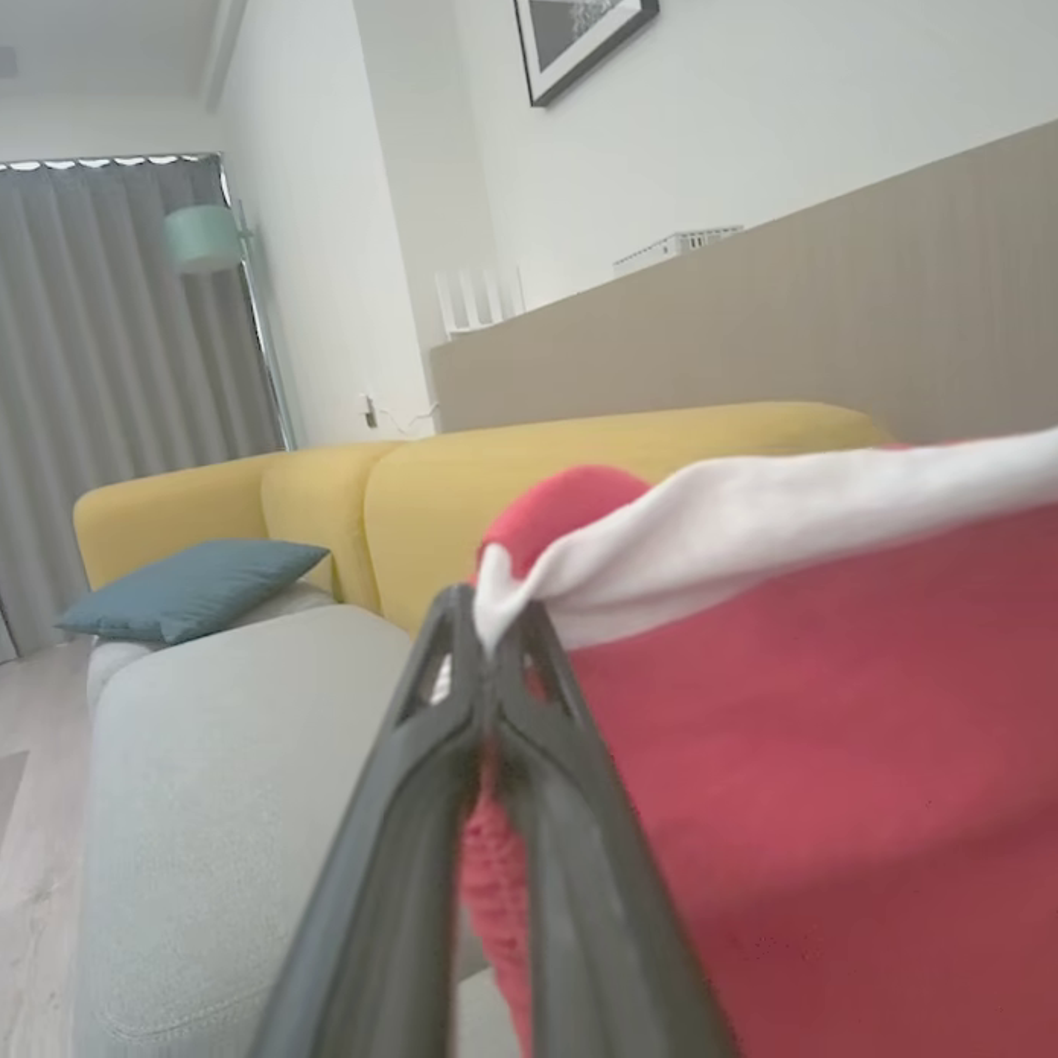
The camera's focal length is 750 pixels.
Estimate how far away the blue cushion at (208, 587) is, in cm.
168.4
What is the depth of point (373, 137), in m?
1.88
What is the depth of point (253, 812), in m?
0.76
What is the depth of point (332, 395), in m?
2.77
